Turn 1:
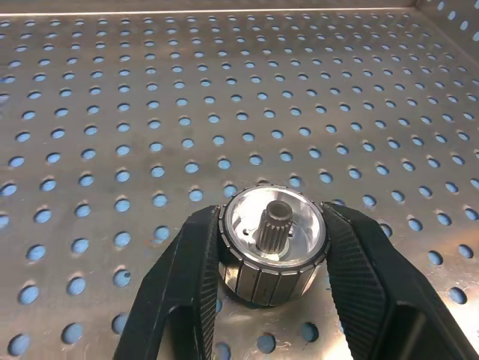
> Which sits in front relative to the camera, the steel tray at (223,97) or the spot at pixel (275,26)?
That would be the steel tray at (223,97).
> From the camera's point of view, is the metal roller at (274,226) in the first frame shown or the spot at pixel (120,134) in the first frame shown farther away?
Farther: the spot at pixel (120,134) in the first frame shown
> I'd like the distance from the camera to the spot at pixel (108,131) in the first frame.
It's 16.0 centimeters away.
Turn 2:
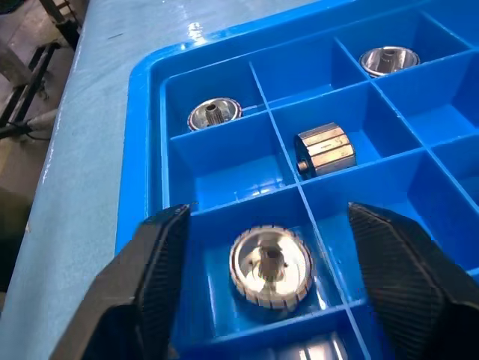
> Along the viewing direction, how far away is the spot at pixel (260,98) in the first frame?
It's about 19.0 centimeters away.
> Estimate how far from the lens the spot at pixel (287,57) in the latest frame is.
The spot at pixel (287,57) in the latest frame sits about 18.3 centimeters away.
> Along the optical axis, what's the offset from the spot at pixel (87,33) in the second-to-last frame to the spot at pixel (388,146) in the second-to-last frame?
Just about -4.4 centimeters.
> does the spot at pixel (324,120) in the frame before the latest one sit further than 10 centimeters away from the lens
yep
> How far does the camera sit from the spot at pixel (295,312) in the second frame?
Its depth is about 12.0 centimeters.
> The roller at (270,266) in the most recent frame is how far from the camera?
Depth: 12.0 centimeters.
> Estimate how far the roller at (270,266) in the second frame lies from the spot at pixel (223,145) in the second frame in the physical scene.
My estimate is 7.2 centimeters.
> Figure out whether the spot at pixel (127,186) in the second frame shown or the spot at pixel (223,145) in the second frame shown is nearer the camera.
The nearer one is the spot at pixel (127,186) in the second frame shown.
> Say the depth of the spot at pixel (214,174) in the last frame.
It's about 17.7 centimeters away.
